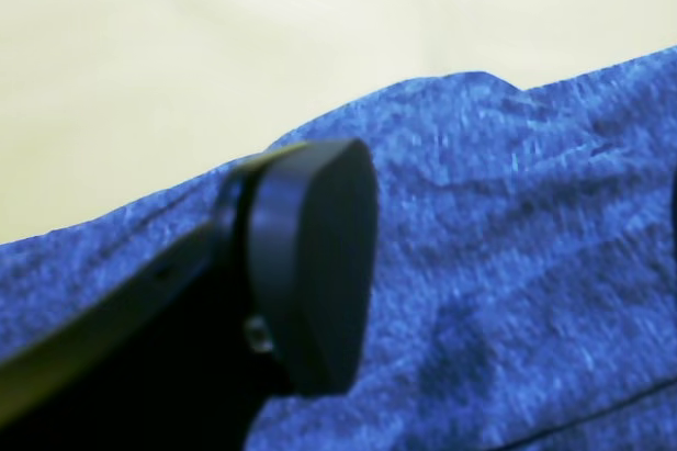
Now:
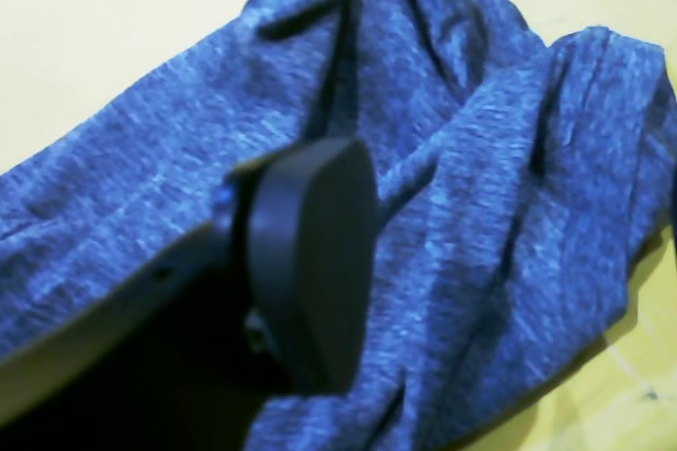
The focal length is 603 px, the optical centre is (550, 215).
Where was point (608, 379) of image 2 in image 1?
out of view
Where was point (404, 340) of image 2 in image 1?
out of view
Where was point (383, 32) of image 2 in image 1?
out of view
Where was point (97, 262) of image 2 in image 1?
out of view
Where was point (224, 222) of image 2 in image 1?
on the gripper
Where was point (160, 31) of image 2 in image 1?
out of view
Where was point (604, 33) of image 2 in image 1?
out of view
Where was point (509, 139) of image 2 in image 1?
out of view
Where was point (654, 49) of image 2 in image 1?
out of view
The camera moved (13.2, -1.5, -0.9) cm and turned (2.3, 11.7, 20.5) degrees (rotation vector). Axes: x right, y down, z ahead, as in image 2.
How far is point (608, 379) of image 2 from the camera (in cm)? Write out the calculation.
Same point in image 1: out of view, so can't triangulate
Depth by eye ≈ 17.2 cm
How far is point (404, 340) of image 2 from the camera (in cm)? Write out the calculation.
Same point in image 1: out of view, so can't triangulate
Depth by eye ≈ 16.2 cm
